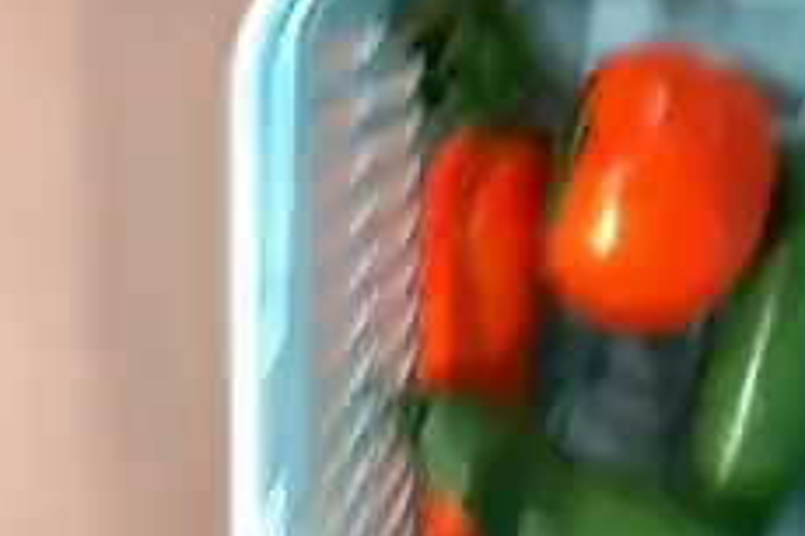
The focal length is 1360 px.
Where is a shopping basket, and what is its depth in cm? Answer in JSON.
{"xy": [285, 411], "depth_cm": 35.2}
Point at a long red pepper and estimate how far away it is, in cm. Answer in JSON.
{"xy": [474, 257], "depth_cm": 45.0}
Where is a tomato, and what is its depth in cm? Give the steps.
Pixel: (666, 187)
Edge pixels: (627, 332), (706, 60)
Span in the image = sqrt((706 - 627)**2 + (332 - 60)**2) = 283 px
True span ~ 9.0 cm
Distance = focal length * true span / span in the image = 1360 * 9.0 / 283 = 43.3 cm
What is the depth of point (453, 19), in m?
0.45
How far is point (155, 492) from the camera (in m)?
0.51
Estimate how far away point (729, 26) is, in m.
0.47
